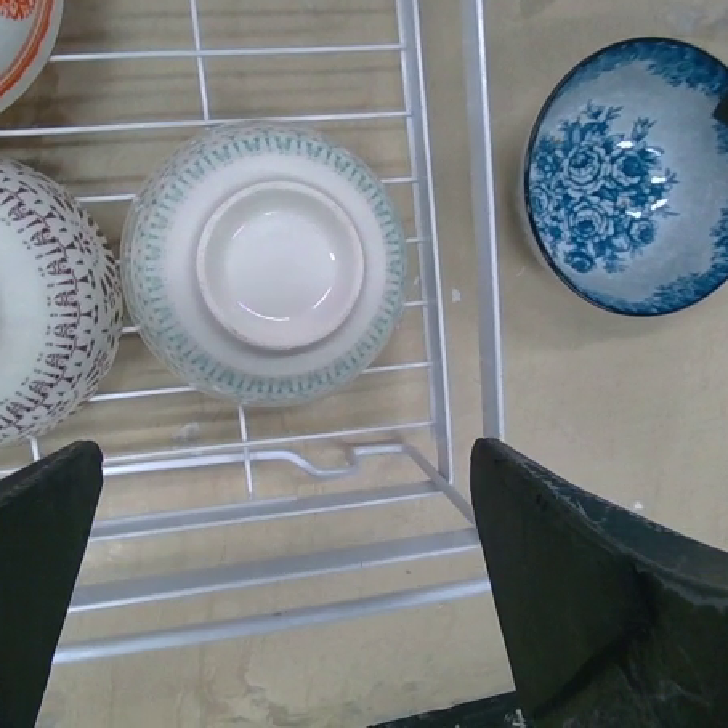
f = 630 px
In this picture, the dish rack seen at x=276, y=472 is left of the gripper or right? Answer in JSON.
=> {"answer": "left"}
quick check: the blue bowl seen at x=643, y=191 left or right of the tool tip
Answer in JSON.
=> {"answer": "right"}
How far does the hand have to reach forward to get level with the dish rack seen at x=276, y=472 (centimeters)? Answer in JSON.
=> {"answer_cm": 8.6}
